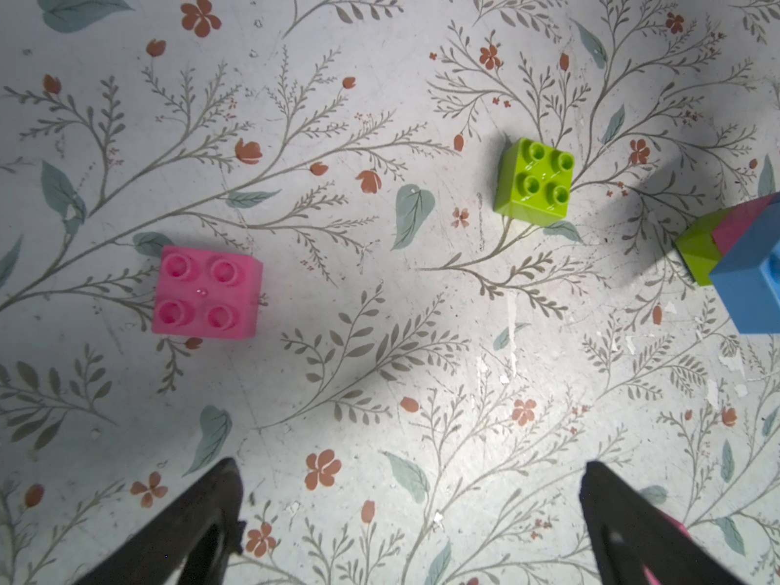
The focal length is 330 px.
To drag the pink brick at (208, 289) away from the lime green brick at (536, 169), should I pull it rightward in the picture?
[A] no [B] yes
A
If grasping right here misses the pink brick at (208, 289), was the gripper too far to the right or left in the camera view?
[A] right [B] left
A
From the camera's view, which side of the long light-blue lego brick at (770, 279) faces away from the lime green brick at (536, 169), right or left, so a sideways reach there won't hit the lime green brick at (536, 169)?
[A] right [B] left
A
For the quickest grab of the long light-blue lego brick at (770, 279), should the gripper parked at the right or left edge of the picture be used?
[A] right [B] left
A
